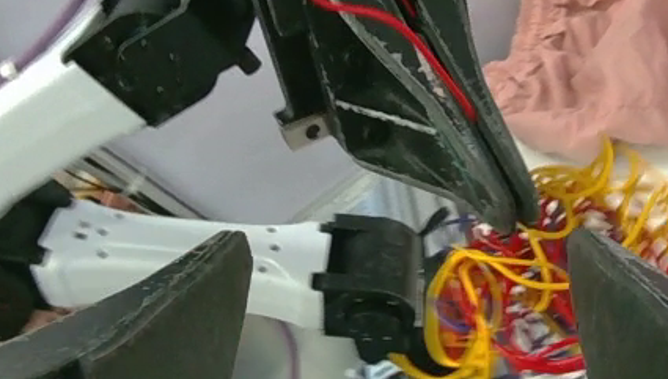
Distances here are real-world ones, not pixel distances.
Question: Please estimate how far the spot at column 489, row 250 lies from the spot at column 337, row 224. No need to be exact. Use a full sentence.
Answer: The direct distance between the spot at column 489, row 250 and the spot at column 337, row 224 works out to 29 centimeters.

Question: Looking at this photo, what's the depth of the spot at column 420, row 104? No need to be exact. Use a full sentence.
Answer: From where the picture was taken, the spot at column 420, row 104 is about 21 centimeters away.

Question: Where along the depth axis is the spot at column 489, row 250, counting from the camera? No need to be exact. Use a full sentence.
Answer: The z-distance from the camera to the spot at column 489, row 250 is 21 centimeters.

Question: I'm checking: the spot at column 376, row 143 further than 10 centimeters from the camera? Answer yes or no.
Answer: yes

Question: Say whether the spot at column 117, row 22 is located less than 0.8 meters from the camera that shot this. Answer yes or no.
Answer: yes

